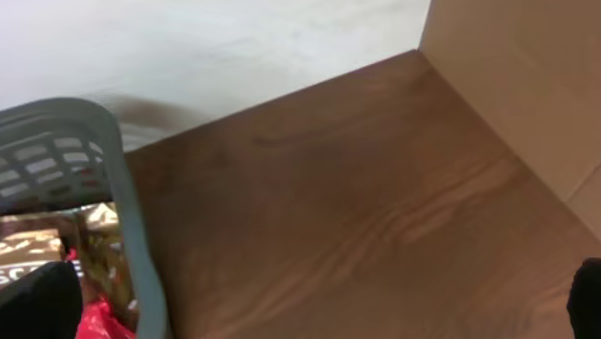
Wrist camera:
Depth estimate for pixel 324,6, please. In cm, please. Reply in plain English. The camera sees pixel 324,6 at a depth of 69 centimeters.
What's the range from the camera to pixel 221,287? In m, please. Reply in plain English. The range from the camera to pixel 221,287 is 0.62 meters.
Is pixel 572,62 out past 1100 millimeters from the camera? No.
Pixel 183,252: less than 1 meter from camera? Yes.
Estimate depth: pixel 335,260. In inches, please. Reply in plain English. In this image, the depth of pixel 335,260 is roughly 25 inches.
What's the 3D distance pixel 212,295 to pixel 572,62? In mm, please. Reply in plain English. The distance from pixel 212,295 to pixel 572,62 is 587 millimeters.
